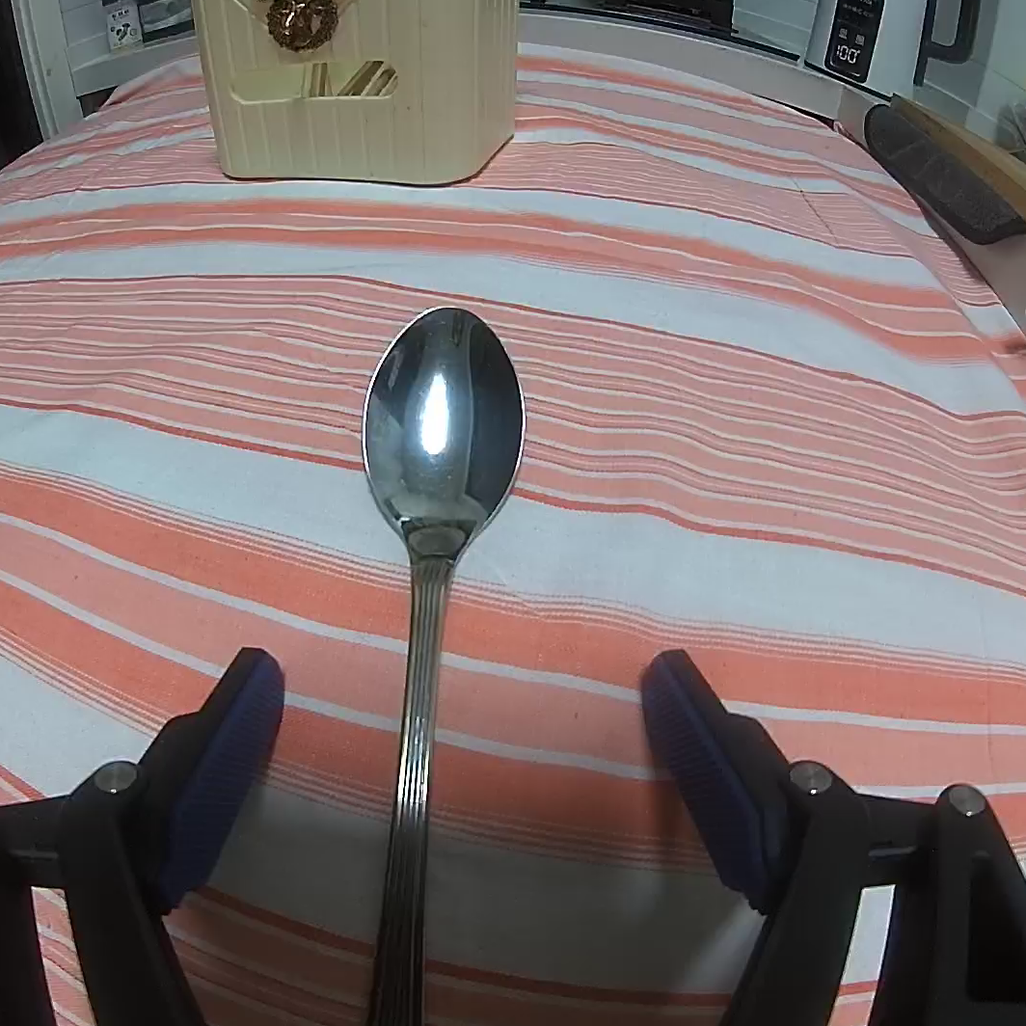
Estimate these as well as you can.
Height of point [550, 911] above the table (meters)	0.000
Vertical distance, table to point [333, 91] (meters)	0.048
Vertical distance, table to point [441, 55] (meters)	0.066
